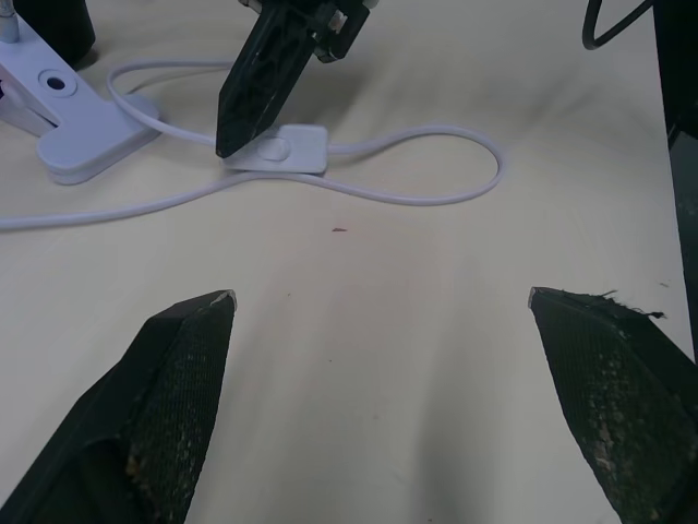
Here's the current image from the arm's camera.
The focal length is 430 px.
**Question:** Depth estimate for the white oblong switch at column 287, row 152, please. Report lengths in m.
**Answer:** 0.225 meters

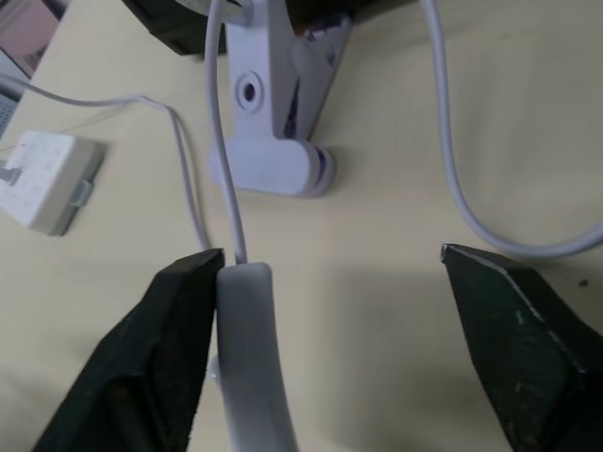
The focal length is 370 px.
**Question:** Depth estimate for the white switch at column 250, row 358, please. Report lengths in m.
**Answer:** 0.086 meters

